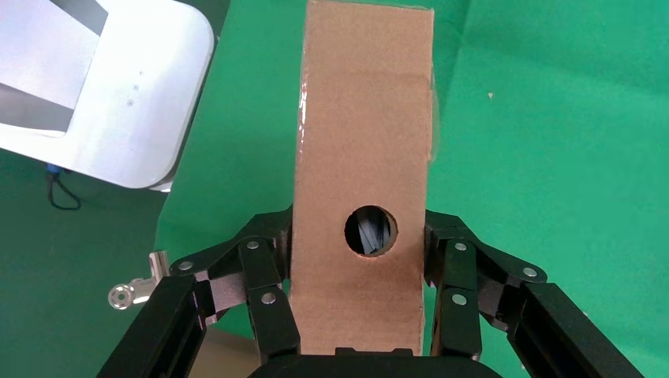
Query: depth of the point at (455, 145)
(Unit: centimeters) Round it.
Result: Around 37 centimeters.
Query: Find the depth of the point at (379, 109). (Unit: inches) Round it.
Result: Around 5 inches.
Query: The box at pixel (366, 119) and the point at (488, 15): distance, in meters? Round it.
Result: Around 0.33 meters.
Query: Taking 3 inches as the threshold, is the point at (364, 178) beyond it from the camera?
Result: Yes.
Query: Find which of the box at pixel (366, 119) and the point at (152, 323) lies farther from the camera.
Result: The box at pixel (366, 119).
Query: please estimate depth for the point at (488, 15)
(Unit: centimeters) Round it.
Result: Around 37 centimeters.
